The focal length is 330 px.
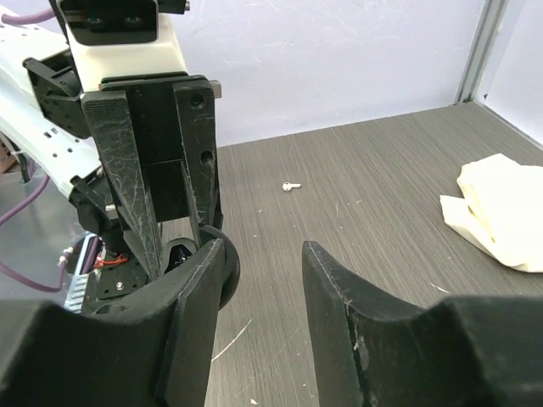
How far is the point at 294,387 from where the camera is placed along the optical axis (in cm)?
36.1

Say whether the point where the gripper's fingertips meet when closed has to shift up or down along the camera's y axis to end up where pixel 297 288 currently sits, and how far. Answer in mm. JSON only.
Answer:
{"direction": "down", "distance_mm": 92}

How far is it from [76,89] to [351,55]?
0.582 metres

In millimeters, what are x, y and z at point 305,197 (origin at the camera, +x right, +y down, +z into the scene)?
(66, -16, 579)

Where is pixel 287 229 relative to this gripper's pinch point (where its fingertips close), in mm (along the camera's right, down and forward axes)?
(34, 17, 381)

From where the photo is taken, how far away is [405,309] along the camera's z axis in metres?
0.072

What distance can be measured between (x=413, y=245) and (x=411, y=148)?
0.248 m

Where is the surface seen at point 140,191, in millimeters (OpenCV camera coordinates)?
(-70, -9, 183)

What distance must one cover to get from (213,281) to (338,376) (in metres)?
0.062

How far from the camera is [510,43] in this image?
67.1cm

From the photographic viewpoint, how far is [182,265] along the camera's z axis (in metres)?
0.111

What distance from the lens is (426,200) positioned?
0.543 meters

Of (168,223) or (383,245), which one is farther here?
(168,223)

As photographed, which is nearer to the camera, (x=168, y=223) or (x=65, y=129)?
(x=65, y=129)

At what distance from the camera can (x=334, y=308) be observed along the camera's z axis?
8.0 centimetres

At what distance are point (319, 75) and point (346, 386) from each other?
2.392ft

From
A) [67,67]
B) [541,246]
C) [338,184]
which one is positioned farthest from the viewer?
[338,184]

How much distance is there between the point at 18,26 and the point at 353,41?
579 millimetres

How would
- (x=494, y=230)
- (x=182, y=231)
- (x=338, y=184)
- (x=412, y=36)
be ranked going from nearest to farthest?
(x=494, y=230) → (x=182, y=231) → (x=338, y=184) → (x=412, y=36)

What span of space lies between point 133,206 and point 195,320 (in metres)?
0.106

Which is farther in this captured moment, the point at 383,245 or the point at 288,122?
the point at 288,122

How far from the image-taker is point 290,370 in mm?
375

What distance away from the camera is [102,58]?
181mm

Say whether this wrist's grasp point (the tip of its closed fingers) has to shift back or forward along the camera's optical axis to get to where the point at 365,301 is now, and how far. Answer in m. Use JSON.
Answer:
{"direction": "back", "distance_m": 0.070}

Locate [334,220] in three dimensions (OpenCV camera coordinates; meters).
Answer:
(0.108, 0.022, 0.533)

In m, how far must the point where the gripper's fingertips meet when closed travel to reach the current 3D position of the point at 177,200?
0.105

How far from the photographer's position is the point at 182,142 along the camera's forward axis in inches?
7.44
